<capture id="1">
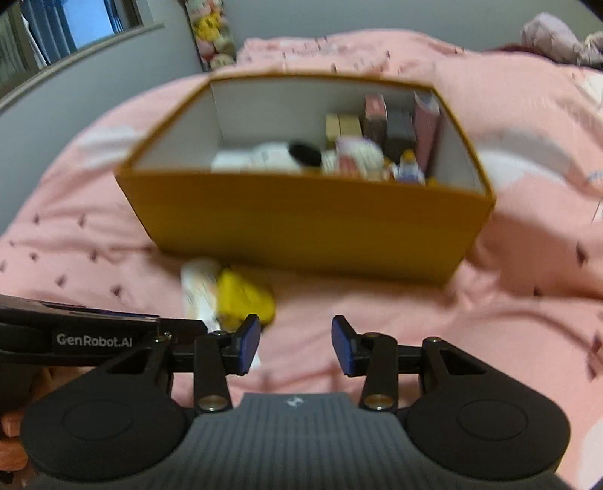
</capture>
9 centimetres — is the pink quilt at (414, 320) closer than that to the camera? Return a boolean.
False
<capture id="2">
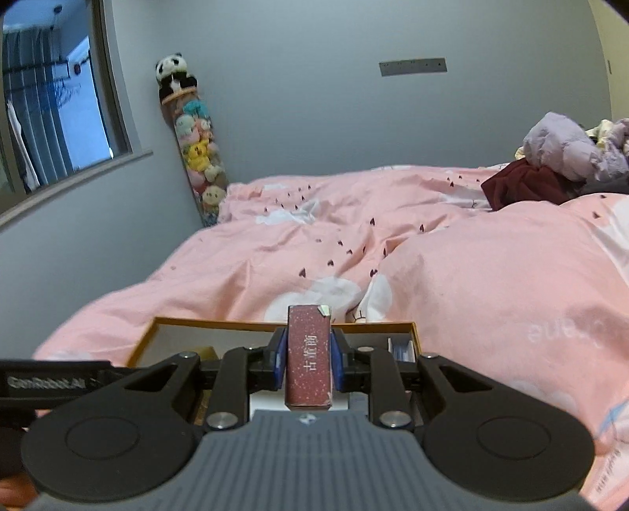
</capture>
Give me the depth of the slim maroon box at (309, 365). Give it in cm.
12.5 centimetres.
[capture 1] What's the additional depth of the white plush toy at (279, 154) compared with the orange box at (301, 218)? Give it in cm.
5.5 centimetres.
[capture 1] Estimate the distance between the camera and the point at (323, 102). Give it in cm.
32.4 centimetres.
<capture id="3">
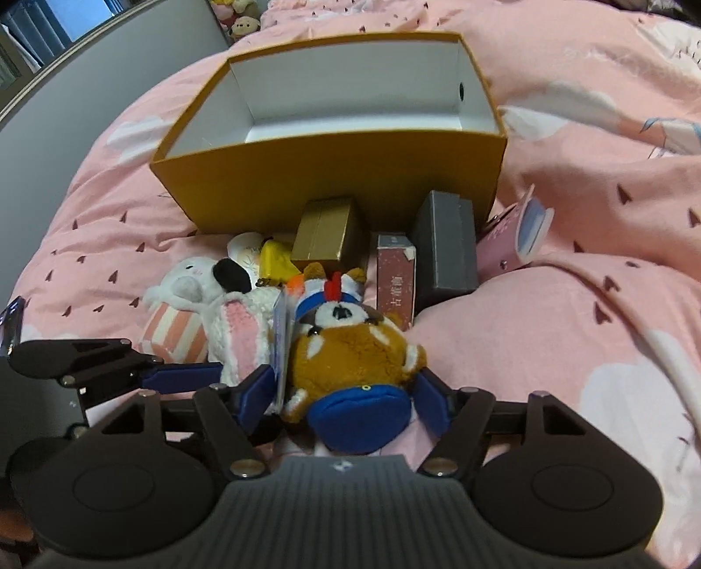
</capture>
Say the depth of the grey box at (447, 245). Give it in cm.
21.4 centimetres.
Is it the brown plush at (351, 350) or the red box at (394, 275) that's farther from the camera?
The red box.
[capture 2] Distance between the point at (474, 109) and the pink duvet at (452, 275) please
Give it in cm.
176.2 centimetres.
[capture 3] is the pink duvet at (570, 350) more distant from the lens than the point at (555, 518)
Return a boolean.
True
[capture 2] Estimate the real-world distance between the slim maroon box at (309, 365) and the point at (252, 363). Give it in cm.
3.7 centimetres.
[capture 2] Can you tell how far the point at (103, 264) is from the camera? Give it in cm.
121.2 centimetres.
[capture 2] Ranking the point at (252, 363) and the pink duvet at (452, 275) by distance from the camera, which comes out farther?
The pink duvet at (452, 275).
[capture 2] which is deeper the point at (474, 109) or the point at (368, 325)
The point at (474, 109).
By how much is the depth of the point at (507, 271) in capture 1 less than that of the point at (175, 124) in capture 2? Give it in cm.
147.3 centimetres.
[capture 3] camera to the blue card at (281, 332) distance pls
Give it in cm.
13.8 centimetres.
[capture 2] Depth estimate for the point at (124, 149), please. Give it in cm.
148.7 centimetres.
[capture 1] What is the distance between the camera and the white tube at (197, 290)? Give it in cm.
24.3 centimetres.
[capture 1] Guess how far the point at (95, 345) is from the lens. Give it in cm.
8.5 centimetres.
